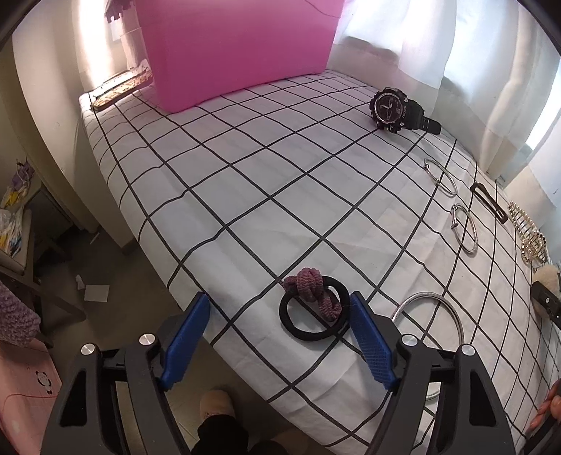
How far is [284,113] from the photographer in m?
0.230

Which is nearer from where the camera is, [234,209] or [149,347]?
[149,347]

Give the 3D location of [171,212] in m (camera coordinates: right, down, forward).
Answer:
(-0.076, -0.011, 0.143)

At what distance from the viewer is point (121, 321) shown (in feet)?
2.386

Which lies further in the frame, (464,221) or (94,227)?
(94,227)

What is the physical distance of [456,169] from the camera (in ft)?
0.702

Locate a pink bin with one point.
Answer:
(235,41)

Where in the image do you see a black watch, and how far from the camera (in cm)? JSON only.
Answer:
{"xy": [397, 110], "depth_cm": 20.3}

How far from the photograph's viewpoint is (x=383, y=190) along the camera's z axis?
17.1 centimetres

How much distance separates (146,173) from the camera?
0.163 meters

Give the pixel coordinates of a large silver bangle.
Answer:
(430,314)

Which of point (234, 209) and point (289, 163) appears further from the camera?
point (289, 163)

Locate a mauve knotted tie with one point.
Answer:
[313, 287]

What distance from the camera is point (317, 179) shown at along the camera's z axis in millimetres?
171

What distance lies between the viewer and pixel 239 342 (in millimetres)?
105

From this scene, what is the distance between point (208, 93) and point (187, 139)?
3.53 inches

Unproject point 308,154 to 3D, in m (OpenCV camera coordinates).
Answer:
(0.024, -0.065, 0.189)

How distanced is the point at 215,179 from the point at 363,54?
39.4 centimetres

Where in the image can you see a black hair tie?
(315, 309)

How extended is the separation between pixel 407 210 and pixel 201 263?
0.159 meters

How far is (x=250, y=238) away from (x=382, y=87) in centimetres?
39.9

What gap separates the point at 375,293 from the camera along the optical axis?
122 millimetres
